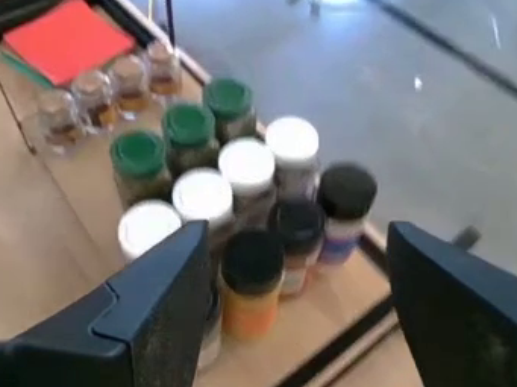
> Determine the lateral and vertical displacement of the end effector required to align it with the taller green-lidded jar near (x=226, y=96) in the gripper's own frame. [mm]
36 millimetres to the left; 47 millimetres down
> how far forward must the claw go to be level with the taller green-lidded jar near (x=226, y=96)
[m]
0.327 metres
